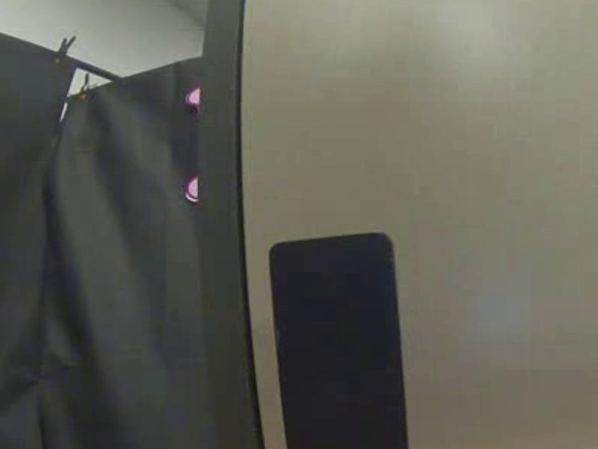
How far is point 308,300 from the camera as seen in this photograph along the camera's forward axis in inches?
4.30

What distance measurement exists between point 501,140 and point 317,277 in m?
0.083

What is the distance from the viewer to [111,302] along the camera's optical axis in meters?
0.891

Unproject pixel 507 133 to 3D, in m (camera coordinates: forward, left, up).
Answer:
(0.148, -0.064, 0.037)

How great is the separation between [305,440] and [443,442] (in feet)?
0.171

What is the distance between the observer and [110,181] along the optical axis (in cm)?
103.1

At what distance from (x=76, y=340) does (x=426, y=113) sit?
0.882 meters

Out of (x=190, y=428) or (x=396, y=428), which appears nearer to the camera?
(x=396, y=428)

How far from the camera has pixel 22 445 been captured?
72.0cm

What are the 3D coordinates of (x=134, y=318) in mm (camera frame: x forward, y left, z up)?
(877, 307, -183)

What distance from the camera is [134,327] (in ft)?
2.844

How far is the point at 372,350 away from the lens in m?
0.103

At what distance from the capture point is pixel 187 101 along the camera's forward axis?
1.161 m

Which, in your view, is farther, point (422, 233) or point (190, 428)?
point (190, 428)

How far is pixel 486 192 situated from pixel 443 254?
1.04 inches

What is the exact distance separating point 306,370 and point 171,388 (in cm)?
79.1

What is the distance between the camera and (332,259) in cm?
11.1

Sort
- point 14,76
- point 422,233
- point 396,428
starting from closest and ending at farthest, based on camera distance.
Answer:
point 396,428
point 422,233
point 14,76

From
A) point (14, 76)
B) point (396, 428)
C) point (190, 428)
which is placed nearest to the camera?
point (396, 428)

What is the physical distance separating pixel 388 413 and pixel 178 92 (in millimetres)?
1205

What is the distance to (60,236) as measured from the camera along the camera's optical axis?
0.953 m

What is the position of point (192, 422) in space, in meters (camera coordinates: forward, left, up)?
(0.774, 0.192, -0.372)

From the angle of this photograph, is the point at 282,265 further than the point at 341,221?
No
